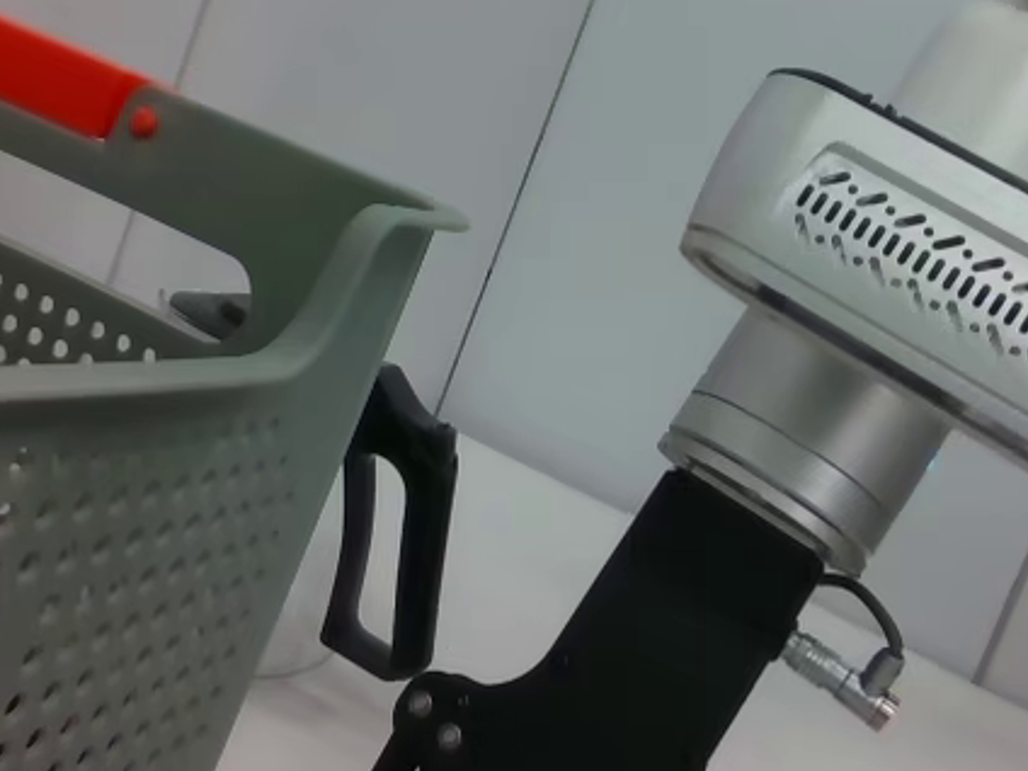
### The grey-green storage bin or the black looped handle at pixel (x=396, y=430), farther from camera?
the black looped handle

